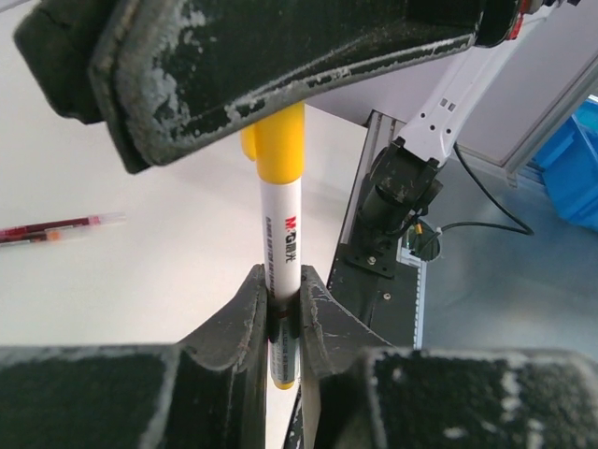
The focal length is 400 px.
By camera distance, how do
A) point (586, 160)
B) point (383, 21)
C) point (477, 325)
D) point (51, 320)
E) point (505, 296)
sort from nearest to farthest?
point (383, 21) < point (51, 320) < point (477, 325) < point (505, 296) < point (586, 160)

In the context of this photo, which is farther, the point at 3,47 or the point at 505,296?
the point at 3,47

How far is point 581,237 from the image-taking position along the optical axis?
2.440 feet

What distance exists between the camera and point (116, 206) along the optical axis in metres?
0.506

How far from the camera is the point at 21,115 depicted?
565 mm

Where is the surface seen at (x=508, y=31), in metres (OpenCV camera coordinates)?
(0.046, -0.043, 0.089)

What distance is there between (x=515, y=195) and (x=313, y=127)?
407 millimetres

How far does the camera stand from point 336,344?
7.7 cm

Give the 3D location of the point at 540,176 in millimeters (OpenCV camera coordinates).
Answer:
(500, -100, 839)

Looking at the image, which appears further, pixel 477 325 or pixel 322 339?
pixel 477 325

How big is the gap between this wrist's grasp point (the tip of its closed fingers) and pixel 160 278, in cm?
34.9

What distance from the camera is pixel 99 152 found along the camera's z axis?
0.558 m

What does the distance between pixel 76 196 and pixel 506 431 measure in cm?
55.8

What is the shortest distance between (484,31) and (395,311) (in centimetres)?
45.9

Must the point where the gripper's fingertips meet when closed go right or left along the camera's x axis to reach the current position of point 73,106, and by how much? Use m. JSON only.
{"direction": "left", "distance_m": 0.028}

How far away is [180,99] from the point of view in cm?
5.4

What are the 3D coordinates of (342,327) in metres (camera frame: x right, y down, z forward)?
(0.009, 0.022, 0.087)

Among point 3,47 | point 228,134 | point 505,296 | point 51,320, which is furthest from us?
point 3,47

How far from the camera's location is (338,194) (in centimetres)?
64.2

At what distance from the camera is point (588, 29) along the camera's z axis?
63.7 cm

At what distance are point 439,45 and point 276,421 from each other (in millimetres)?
392

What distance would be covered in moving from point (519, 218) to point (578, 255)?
0.113 meters

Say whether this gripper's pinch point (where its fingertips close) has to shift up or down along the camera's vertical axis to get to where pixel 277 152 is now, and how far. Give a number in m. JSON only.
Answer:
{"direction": "up", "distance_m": 0.033}

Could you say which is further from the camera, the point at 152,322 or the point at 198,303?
the point at 198,303

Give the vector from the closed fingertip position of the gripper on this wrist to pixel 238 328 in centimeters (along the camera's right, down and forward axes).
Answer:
(-0.8, 0.4, -6.3)

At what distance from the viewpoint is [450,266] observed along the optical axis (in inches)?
23.70

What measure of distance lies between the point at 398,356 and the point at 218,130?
0.137 feet
